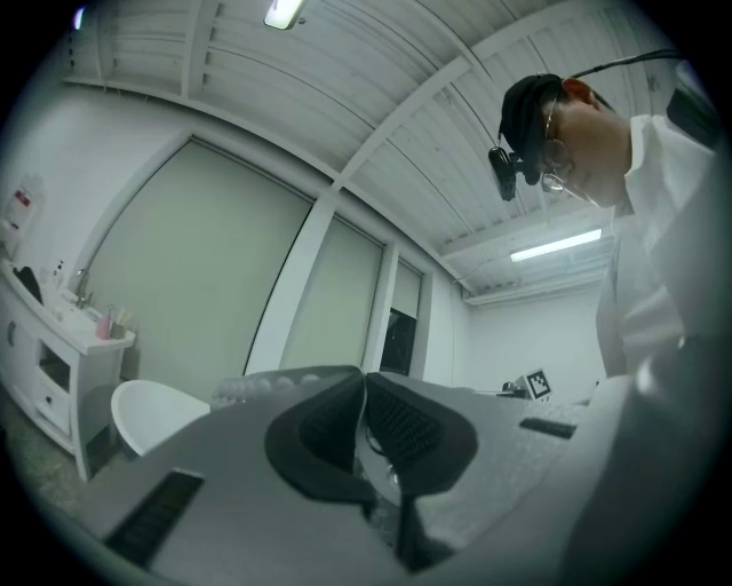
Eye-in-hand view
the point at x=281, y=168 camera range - 1.31 metres
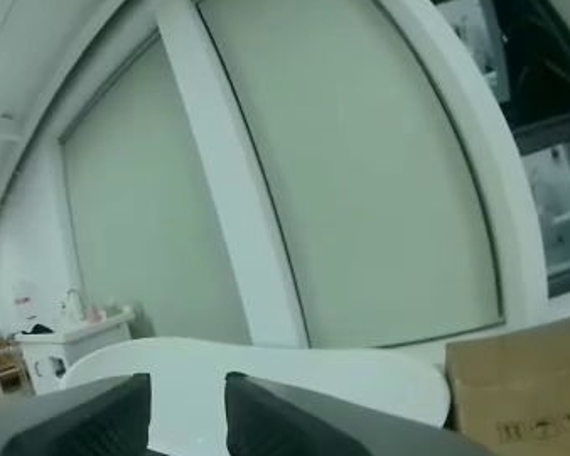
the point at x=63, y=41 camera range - 1.17 metres
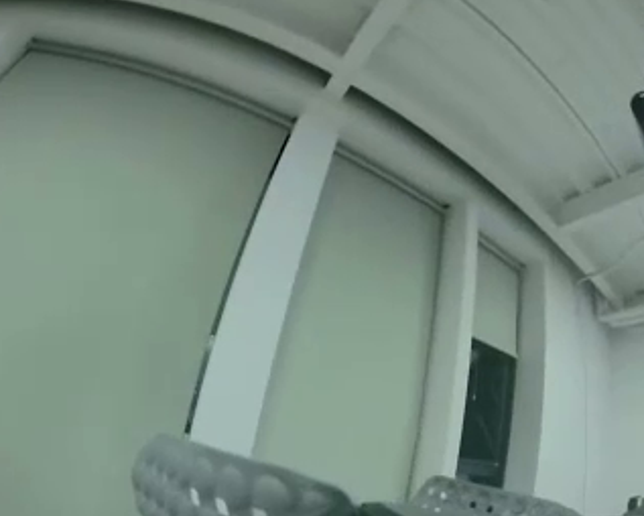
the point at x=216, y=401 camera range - 0.87 metres
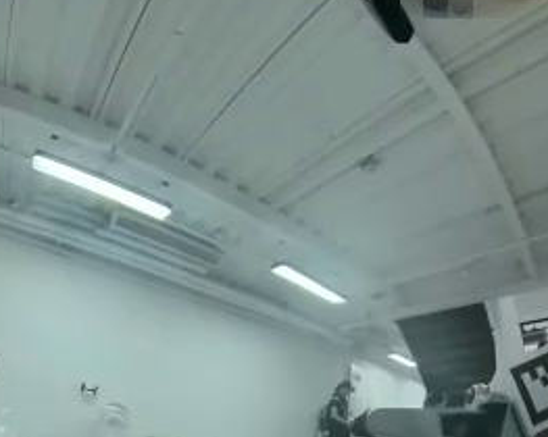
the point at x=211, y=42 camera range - 1.80 metres
